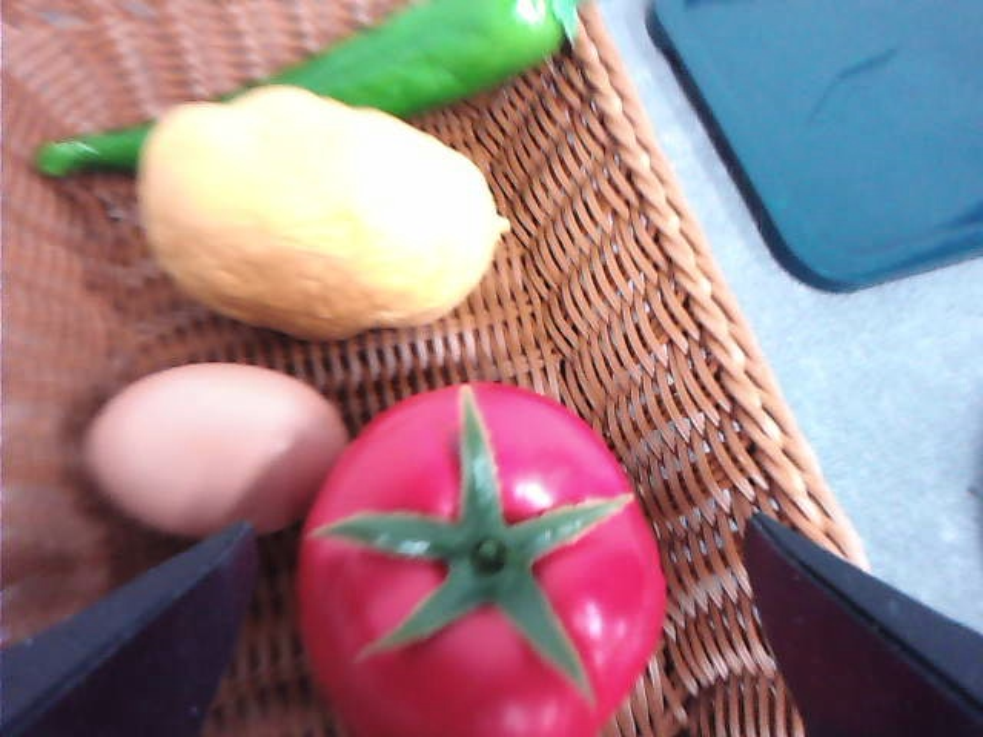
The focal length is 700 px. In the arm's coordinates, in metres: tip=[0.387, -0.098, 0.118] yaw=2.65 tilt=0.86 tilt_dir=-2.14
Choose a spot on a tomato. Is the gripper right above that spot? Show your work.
Tomato: at (483, 584)
Where the gripper would land: (504, 549)
Gap right in the picture ≈ -0.004 m
Gap up in the picture ≈ -0.005 m
Picture right, in the arm's axes = (cos(yaw), sin(yaw)) = (cos(2.65), sin(2.65)) = (-0.882, 0.472)
Picture up, in the arm's axes = (-sin(yaw), cos(yaw)) = (-0.472, -0.882)
Move = gap right * picture right + gap up * picture up = -0.004 * (-0.882, 0.472) + (-0.005) * (-0.472, -0.882) = (0.006, 0.003) m
Target = tip + move = (0.387, -0.098) + (0.006, 0.003) = (0.393, -0.095) m
Distance to move = sqrt(0.006^2 + 0.003^2) = 0.007 m
Lined up (within 0.02 m)? 0.007 < 0.02, so yes
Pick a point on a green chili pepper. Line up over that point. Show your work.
Green chili pepper: at (438, 52)
Where the gripper would land: (504, 549)
Gap right in the picture ≈ -0.018 m
Gap up in the picture ≈ 0.150 m
Picture right, in the arm's axes = (cos(yaw), sin(yaw)) = (cos(2.65), sin(2.65)) = (-0.882, 0.472)
Picture up, in the arm's axes = (-sin(yaw), cos(yaw)) = (-0.472, -0.882)
Move = gap right * picture right + gap up * picture up = -0.018 * (-0.882, 0.472) + 0.150 * (-0.472, -0.882) = (-0.055, -0.141) m
Target = tip + move = (0.387, -0.098) + (-0.055, -0.141) = (0.332, -0.239) m
Distance to move = sqrt((-0.055)^2 + (-0.141)^2) = 0.151 m
Lined up before moving (within 0.02 m)? 0.151 >= 0.02, so no
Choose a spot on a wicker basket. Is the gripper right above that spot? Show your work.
Wicker basket: at (602, 310)
Where the gripper would land: (504, 549)
Gap right in the picture ≈ 0.034 m
Gap up in the picture ≈ 0.083 m
Picture right, in the arm's axes = (cos(yaw), sin(yaw)) = (cos(2.65), sin(2.65)) = (-0.882, 0.472)
Picture up, in the arm's axes = (-sin(yaw), cos(yaw)) = (-0.472, -0.882)
Move = gap right * picture right + gap up * picture up = 0.034 * (-0.882, 0.472) + 0.083 * (-0.472, -0.882) = (-0.069, -0.057) m
Target = tip + move = (0.387, -0.098) + (-0.069, -0.057) = (0.318, -0.155) m
Distance to move = sqrt((-0.069)^2 + (-0.057)^2) = 0.089 m
Lined up (within 0.02 m)? 0.089 >= 0.02, so no
